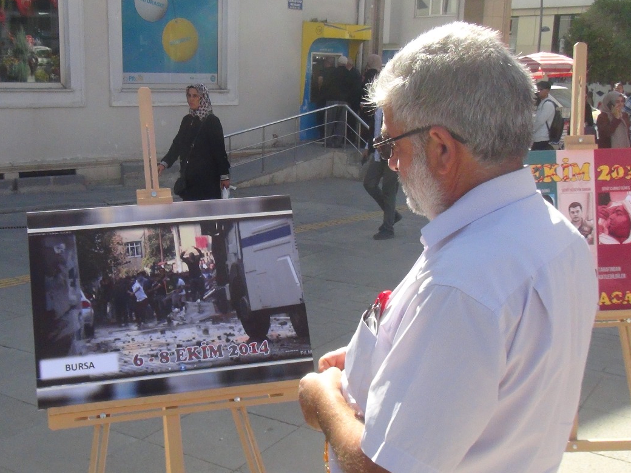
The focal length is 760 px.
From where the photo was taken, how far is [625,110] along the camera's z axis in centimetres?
1166

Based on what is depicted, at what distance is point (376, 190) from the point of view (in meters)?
9.06

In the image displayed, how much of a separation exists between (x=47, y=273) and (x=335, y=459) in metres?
1.25

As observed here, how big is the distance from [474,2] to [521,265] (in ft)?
74.0

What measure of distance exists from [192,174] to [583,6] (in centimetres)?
4330

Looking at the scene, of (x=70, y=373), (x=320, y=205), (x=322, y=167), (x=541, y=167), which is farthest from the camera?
(x=322, y=167)

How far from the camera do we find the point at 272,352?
2.70m

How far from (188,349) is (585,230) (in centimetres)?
209

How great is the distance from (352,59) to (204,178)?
10.4 metres

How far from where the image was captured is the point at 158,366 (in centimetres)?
254

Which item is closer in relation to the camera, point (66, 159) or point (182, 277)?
point (182, 277)

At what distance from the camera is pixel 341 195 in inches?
501

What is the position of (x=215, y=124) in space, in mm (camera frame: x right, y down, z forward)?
(-950, -1071, 7144)

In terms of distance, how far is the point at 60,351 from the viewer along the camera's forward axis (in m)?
2.45

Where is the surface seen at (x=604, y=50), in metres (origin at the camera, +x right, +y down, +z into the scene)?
(14.60, -9.44, 39.66)

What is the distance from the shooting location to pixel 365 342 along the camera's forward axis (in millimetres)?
1717

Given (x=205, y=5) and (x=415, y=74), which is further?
(x=205, y=5)

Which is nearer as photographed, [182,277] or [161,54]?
[182,277]

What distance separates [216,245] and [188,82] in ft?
37.8

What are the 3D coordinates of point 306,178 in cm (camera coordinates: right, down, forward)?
(-17, -109, 1429)

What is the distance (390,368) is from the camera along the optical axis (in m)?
1.44

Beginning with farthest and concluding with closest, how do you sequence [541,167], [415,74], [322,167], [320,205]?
[322,167]
[320,205]
[541,167]
[415,74]

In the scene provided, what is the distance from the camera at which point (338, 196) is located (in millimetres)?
12577
